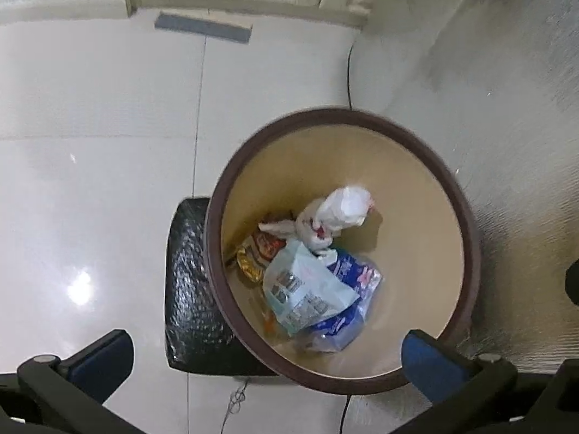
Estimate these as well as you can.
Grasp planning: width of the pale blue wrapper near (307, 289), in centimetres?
9.5 centimetres
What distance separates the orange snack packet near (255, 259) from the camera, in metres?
0.506 metres
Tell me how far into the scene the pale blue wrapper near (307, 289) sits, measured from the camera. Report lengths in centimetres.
46.1 centimetres
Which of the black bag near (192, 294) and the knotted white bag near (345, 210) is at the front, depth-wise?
The knotted white bag
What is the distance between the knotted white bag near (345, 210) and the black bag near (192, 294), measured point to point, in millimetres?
254 millimetres
